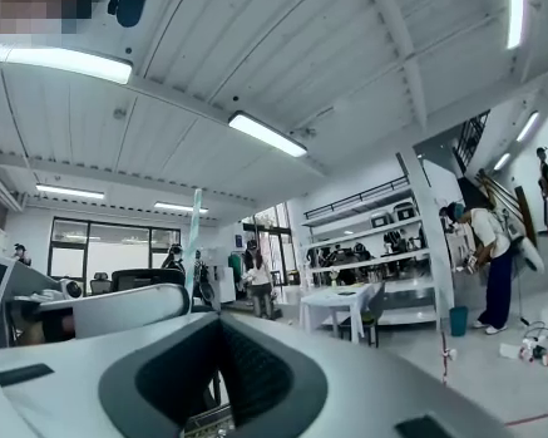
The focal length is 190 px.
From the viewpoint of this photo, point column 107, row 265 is 9.9 ft away.
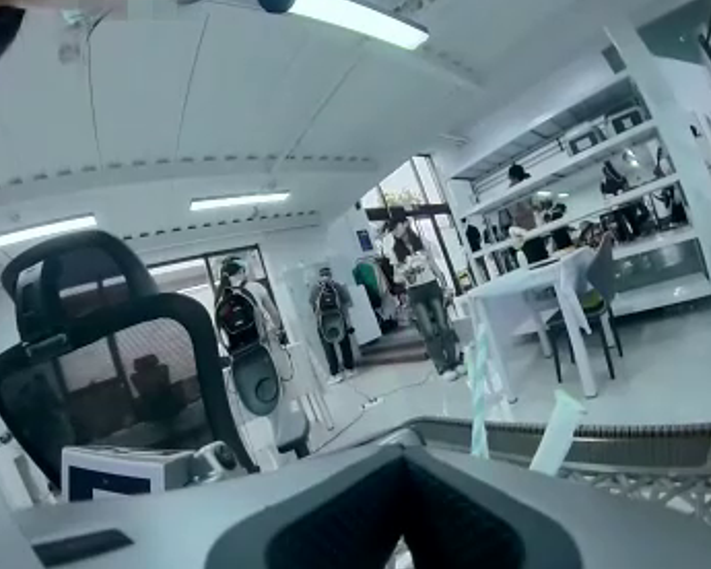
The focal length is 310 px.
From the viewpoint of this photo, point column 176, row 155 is 8.3 ft away.
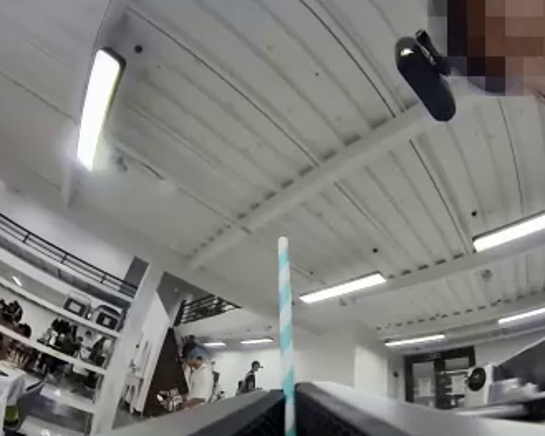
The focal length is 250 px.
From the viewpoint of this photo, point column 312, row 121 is 5.5 ft away.
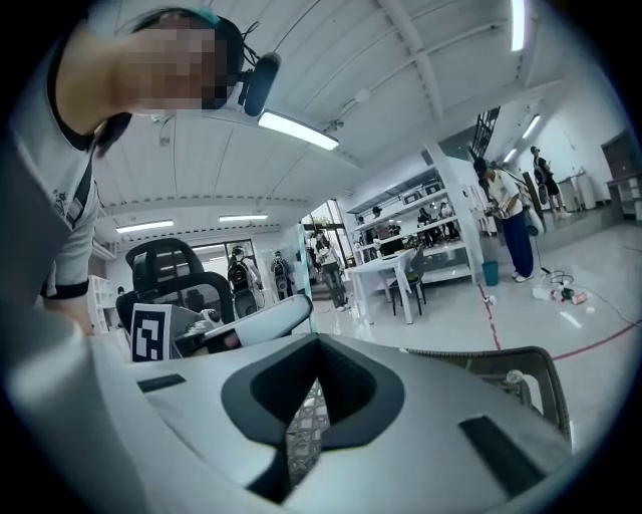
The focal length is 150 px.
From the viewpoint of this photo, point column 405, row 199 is 6.8 ft away.
